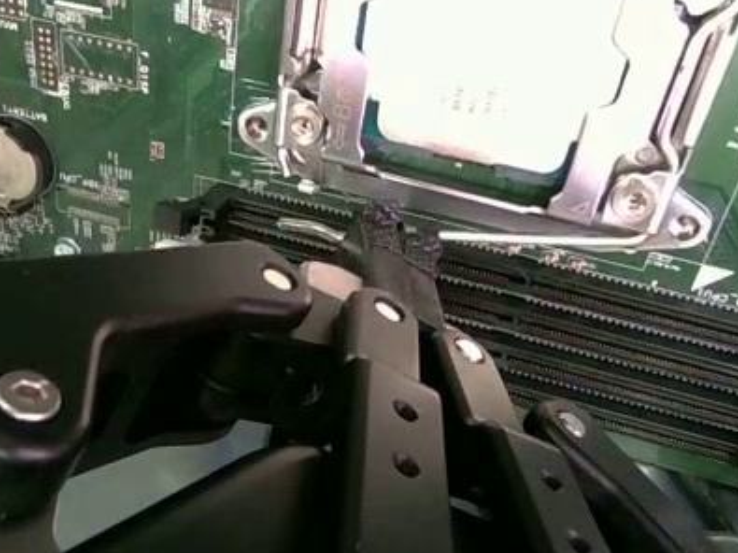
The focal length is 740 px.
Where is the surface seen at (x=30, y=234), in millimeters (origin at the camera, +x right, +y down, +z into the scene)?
(-93, -12, 200)

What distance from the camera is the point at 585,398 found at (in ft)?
0.58

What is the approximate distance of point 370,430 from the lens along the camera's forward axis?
0.09 meters

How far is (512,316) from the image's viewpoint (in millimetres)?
172

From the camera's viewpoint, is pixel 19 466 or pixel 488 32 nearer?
pixel 19 466

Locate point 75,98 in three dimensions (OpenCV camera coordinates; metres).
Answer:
(-0.071, -0.043, 0.177)

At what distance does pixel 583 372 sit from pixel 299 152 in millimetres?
83

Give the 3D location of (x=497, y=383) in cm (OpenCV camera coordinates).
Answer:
(2.1, 1.8, 12.4)

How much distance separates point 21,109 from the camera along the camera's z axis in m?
0.18

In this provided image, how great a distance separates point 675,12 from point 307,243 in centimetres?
9.0

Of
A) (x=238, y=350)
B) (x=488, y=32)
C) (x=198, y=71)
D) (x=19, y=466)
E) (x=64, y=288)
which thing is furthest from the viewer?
(x=198, y=71)

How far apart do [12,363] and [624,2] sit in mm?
116

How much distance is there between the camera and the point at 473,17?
14.0 cm

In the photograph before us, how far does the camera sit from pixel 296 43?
0.15m

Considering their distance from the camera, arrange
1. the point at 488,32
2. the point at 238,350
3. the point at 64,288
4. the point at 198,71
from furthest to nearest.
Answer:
the point at 198,71 → the point at 488,32 → the point at 238,350 → the point at 64,288

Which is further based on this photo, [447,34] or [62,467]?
[447,34]

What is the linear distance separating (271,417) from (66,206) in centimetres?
11.1

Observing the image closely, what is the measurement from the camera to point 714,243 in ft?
0.51

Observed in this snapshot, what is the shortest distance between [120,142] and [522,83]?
0.10m

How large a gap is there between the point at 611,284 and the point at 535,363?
26 millimetres

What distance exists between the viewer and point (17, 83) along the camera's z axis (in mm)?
179

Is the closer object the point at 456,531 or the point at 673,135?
the point at 456,531

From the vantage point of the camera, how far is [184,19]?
16.1 centimetres
